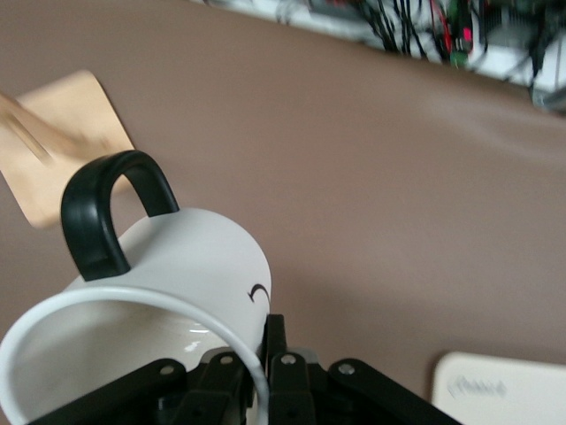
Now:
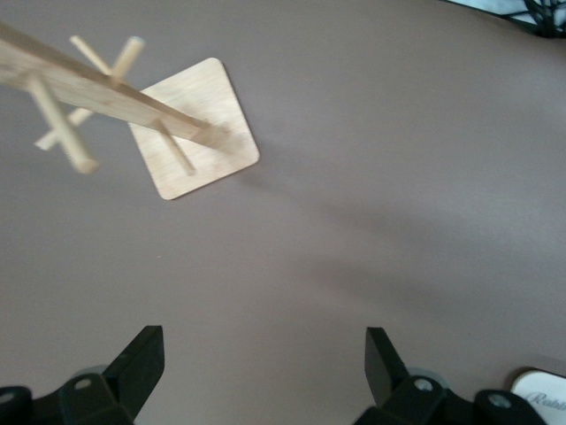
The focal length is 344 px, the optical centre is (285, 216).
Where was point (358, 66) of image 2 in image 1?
[236, 77]
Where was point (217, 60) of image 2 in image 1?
[90, 73]
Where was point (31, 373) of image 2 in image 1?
out of view
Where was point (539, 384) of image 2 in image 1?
[457, 365]
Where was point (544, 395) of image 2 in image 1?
[462, 377]
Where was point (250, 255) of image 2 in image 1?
hidden
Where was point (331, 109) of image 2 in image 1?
[214, 116]
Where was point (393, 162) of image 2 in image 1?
[282, 162]
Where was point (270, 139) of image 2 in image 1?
[153, 149]
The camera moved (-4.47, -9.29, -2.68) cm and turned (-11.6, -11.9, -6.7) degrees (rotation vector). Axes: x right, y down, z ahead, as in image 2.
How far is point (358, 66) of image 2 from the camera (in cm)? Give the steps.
Same point in image 1: (236, 77)
Lens distortion: small
With the camera's turn undone = (236, 77) rotated by (11.6, 11.9, 6.7) degrees = (329, -13)
Disparity in y = -13 − 66 = -79 px
Pixels from centre = -13 − 216 = -229 px
Depth = (focal length × move down − pixels from centre × move ahead) / disparity = (344 × (-9.29) − (-229) × (-2.68)) / (-79) = (-3195.76 − 613.72) / (-79) = -3809.48 / (-79) = 48.2 cm
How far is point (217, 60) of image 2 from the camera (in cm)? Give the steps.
Same point in image 1: (90, 73)
Lens distortion: small
With the camera's turn undone = (90, 73) rotated by (11.6, 11.9, 6.7) degrees = (181, -19)
Disparity in y = -19 − 60 = -79 px
Pixels from centre = -19 − 216 = -235 px
Depth = (focal length × move down − pixels from centre × move ahead) / disparity = (344 × (-9.29) − (-235) × (-2.68)) / (-79) = (-3195.76 − 629.8) / (-79) = -3825.56 / (-79) = 48.4 cm
